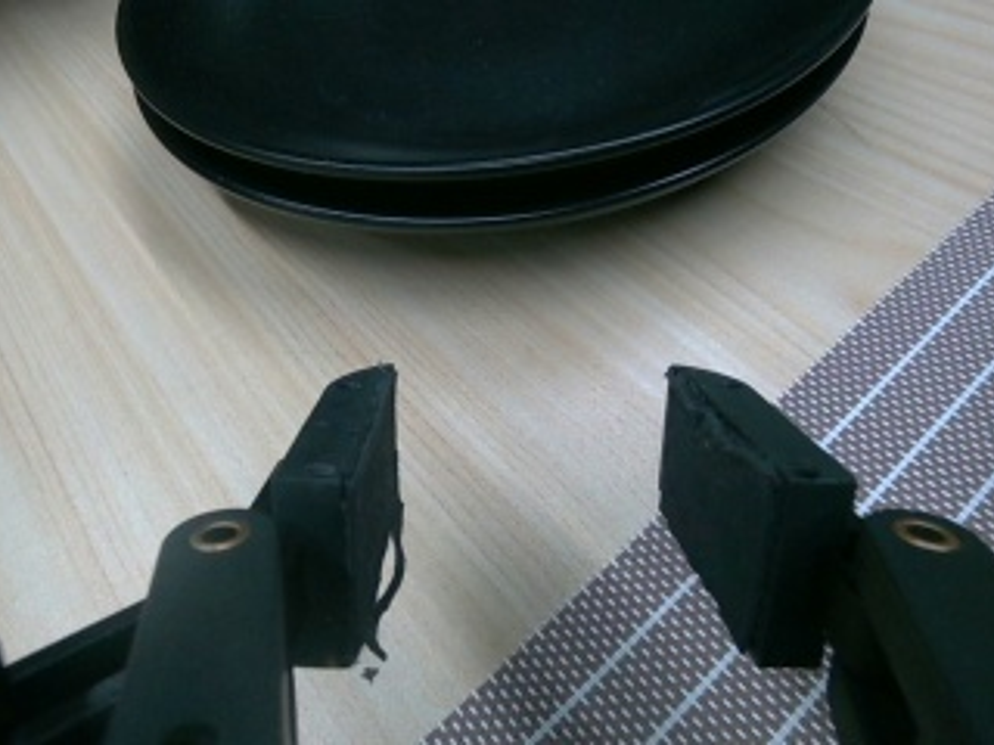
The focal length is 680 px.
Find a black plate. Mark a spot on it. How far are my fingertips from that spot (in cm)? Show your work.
Where the fingertips would meet: pixel (527, 411), depth ≈ 11.2 cm
Black plate: pixel (361, 88), depth ≈ 18.8 cm
Ahead = object depth − fingertip depth = 18.8 − 11.2 = 7.6 cm
Right of the fingertips ≈ -4.0 cm
Down from the fingertips ≈ -8.6 cm
Distance = √(ahead² + right² + down²) = √(7.6² + (-4.0)² + (-8.6)²) = 12.2 cm
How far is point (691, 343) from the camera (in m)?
0.151
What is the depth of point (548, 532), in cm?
13.0
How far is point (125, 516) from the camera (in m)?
0.142
